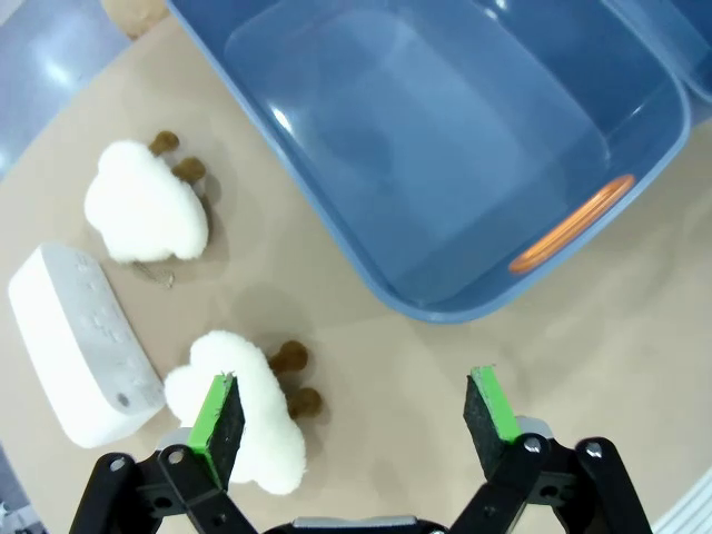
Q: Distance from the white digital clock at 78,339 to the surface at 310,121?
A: 8.1 inches.
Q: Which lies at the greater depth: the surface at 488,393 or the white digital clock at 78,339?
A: The white digital clock at 78,339.
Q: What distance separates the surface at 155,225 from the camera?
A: 9.3 inches.
